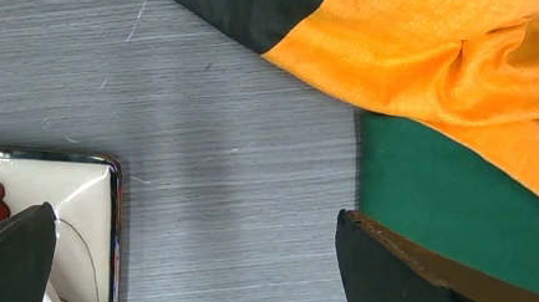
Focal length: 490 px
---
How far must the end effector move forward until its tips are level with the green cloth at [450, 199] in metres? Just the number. 0.079
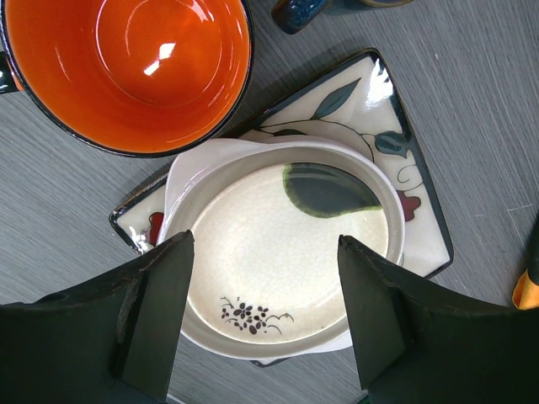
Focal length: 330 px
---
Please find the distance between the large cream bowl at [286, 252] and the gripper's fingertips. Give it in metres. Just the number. 0.098
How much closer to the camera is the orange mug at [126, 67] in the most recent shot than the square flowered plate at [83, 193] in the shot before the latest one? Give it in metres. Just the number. 0.085
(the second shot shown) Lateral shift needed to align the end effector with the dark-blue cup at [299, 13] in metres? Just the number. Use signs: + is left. -0.015
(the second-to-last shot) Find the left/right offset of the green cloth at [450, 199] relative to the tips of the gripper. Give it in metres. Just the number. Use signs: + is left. -0.143
